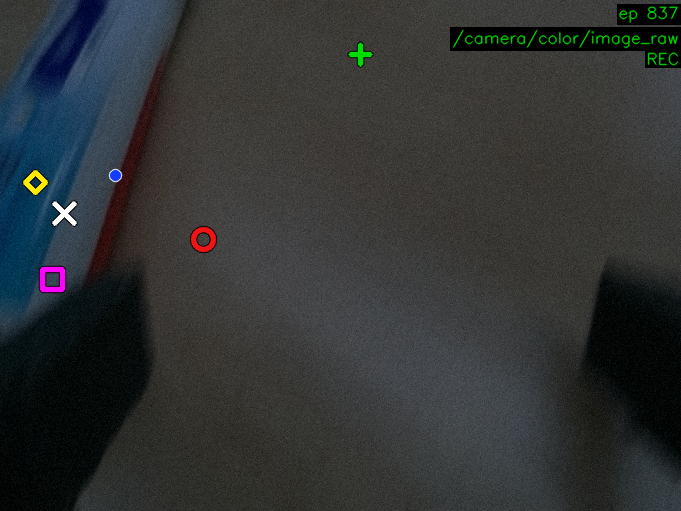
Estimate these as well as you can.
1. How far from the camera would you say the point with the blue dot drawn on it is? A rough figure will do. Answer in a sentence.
It's 12 cm away.
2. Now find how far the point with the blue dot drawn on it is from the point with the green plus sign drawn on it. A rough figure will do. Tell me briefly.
~9 cm
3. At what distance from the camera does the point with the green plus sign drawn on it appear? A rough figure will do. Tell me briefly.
Close to 17 cm.
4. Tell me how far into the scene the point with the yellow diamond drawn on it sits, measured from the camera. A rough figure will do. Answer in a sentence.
I'd say 10 cm.
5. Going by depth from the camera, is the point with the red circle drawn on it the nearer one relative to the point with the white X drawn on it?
Nope.
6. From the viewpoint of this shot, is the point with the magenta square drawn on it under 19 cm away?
Yep.
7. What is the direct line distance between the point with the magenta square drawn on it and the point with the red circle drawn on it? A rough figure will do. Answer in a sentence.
It's about 4 cm.
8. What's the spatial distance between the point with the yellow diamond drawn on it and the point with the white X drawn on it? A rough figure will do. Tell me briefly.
Around 1 cm.
